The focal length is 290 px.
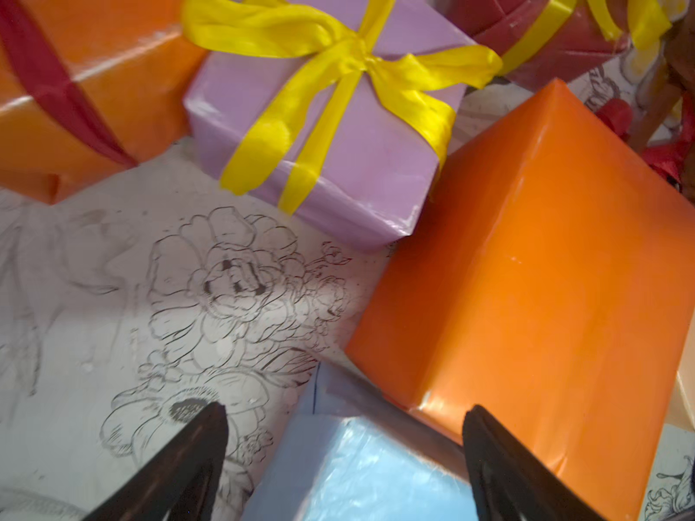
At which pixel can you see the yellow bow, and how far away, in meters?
(349, 54), 0.146 meters

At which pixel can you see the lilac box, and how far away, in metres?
(372, 150), 0.158 metres

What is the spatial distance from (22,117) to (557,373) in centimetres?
26.0

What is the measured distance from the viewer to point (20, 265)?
178 mm

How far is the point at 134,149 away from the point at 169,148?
0.033 meters

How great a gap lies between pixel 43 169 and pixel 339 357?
0.203m

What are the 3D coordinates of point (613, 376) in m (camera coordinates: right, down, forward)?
(0.130, 0.053, 0.145)

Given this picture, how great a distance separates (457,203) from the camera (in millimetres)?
174

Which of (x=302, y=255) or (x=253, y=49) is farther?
(x=302, y=255)

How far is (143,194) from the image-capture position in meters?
0.198

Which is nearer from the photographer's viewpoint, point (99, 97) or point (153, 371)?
point (99, 97)

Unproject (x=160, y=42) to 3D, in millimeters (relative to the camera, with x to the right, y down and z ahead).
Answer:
(-87, -95, 134)

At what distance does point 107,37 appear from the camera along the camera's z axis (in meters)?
0.127

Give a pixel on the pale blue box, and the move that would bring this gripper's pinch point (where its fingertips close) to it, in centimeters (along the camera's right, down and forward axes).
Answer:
(364, 468), offset (0.8, 4.6, 4.8)

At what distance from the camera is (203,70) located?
0.137 metres

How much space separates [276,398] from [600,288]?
0.204 meters

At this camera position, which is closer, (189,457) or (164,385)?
(189,457)

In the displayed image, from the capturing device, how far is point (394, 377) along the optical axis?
14.2cm

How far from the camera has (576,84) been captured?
0.309 metres

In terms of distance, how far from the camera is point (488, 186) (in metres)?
0.154
